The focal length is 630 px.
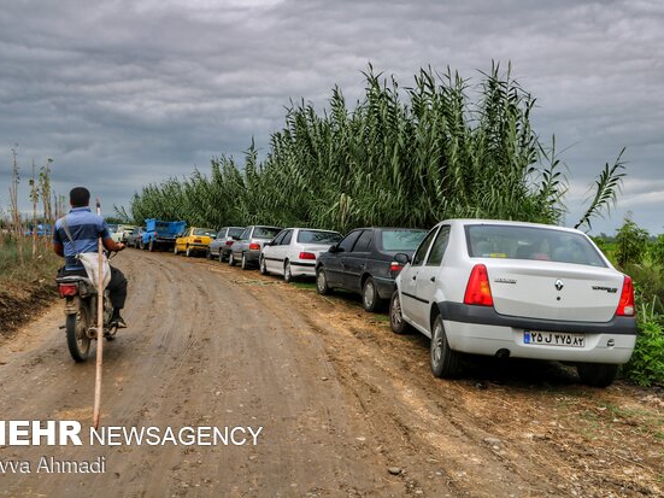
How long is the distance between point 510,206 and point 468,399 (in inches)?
316

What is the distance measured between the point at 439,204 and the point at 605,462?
36.4 feet

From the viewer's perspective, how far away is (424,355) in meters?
7.99

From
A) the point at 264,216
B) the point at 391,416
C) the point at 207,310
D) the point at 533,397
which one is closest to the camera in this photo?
the point at 391,416

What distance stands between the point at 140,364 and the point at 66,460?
2.82 meters

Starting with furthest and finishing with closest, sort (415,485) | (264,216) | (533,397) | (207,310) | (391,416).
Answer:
1. (264,216)
2. (207,310)
3. (533,397)
4. (391,416)
5. (415,485)

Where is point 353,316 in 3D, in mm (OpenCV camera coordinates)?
(387, 1204, 11202)

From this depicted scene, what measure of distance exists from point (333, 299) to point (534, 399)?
792 centimetres

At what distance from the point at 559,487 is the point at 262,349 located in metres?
4.55

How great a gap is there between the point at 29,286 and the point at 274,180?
13668 millimetres

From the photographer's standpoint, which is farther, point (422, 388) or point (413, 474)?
point (422, 388)

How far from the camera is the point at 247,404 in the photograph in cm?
544

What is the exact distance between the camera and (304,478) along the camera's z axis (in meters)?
3.88

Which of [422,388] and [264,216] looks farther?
[264,216]

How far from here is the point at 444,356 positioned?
256 inches

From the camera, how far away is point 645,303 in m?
9.42

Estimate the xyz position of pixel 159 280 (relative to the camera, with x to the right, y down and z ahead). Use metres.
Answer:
(-4.66, 0.85, 16.90)

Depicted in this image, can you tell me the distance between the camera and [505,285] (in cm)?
606

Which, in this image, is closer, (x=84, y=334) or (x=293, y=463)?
(x=293, y=463)

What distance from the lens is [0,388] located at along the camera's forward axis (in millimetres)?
5800

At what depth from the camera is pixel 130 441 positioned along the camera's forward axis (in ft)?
14.6

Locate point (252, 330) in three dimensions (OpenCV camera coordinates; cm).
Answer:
(-116, 120, 915)

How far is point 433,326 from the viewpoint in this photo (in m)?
7.01
